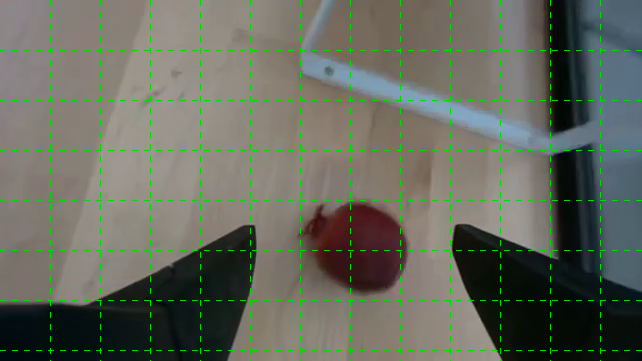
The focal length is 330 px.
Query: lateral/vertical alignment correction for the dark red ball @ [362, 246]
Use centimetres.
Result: Right 0.7 cm, down 2.2 cm.
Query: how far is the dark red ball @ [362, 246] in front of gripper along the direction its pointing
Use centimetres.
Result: 3.1 cm.
